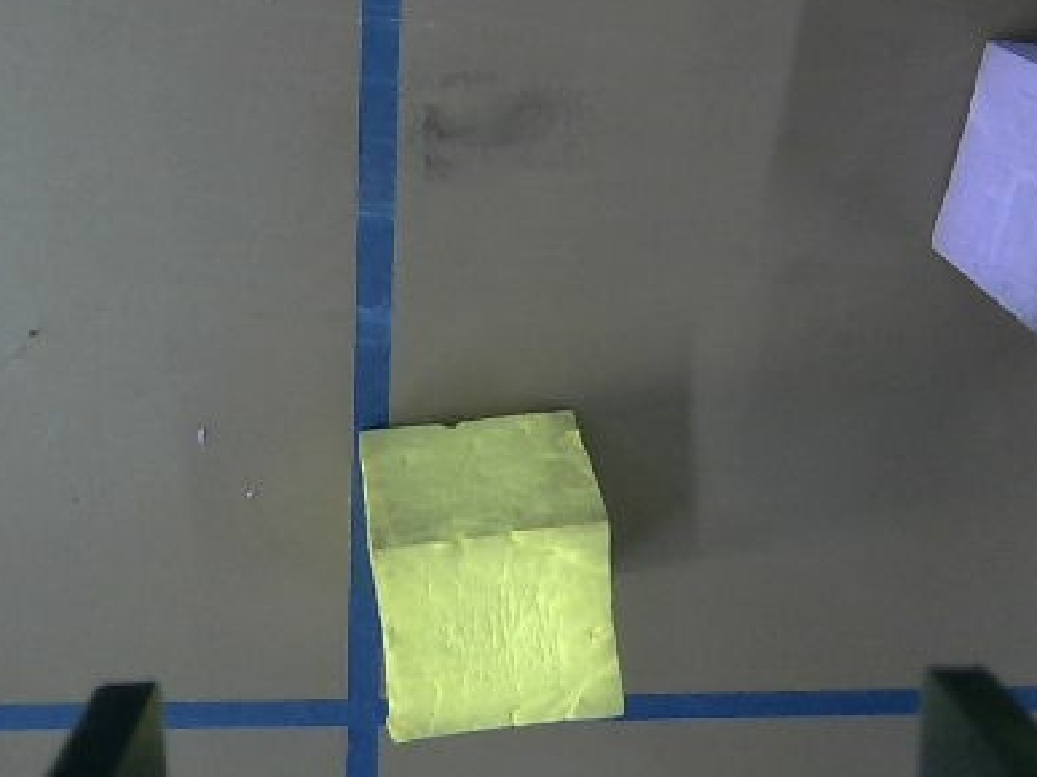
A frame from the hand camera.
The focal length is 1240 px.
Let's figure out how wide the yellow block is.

I'd estimate 58 millimetres.

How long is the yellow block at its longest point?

That's around 82 millimetres.

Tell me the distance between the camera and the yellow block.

Depth: 303 millimetres.

